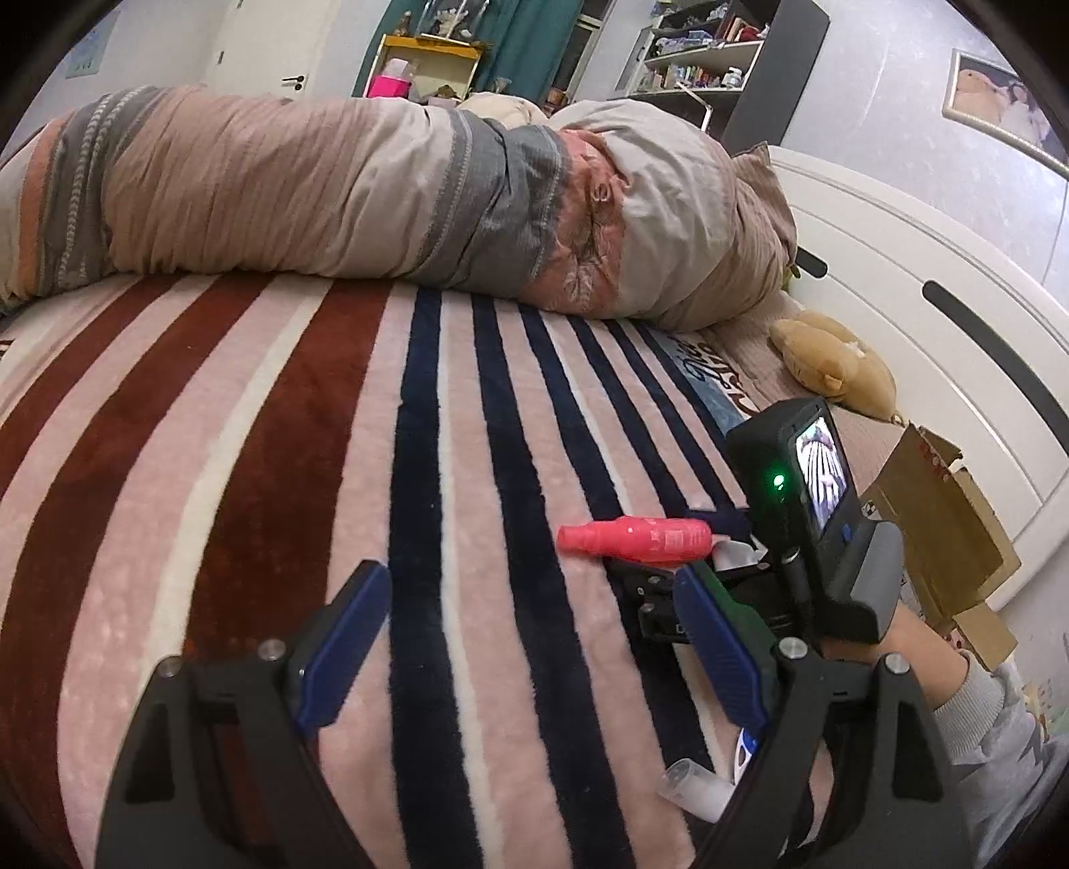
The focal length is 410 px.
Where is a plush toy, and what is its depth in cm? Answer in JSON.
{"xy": [826, 357], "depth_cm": 47.4}
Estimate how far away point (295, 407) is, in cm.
26.5
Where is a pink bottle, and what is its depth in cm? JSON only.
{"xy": [647, 541], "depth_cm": 25.7}
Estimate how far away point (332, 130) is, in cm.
29.4
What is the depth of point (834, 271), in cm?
78.3
